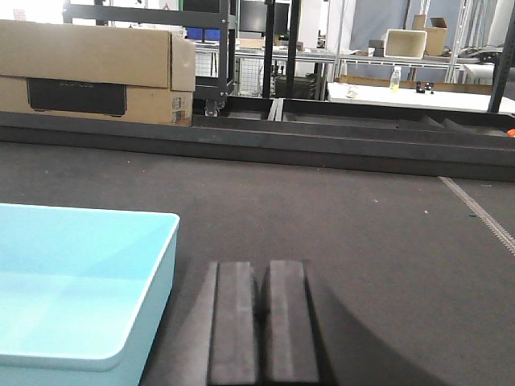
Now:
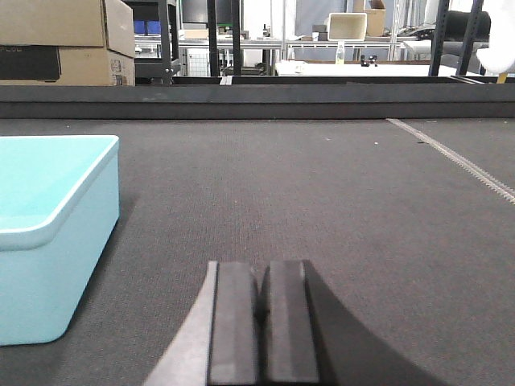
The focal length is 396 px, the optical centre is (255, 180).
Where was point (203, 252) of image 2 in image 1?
hidden
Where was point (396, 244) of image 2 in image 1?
[438, 358]
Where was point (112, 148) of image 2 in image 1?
[173, 232]
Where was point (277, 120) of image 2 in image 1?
[326, 169]
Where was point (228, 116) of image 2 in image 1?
[278, 161]
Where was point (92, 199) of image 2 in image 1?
[154, 293]
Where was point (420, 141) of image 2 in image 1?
[472, 214]
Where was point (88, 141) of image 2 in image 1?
[151, 218]
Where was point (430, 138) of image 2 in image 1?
[483, 211]
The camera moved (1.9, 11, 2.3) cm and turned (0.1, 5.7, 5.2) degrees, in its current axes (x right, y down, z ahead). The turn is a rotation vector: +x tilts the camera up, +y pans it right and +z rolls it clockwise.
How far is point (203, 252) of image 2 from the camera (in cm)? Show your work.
In image 1: hidden, so can't triangulate
Depth by eye ≈ 42.1 cm
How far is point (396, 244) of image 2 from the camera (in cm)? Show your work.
In image 1: (438, 358)
Lens distortion: small
With the camera's turn undone = (438, 358) rotated by (-0.1, -5.7, -5.2) degrees = (407, 337)
Shift in y = 337 - 244 = 93 px
Pixels from centre = 337 - 180 = 157 px
Depth = (focal length * move down - pixels from centre * move ahead) / shift = (396 * 11 - 157 * 2.3) / 93 = (4356 - 361.1) / 93 = 3994.9 / 93 = 43.0 cm
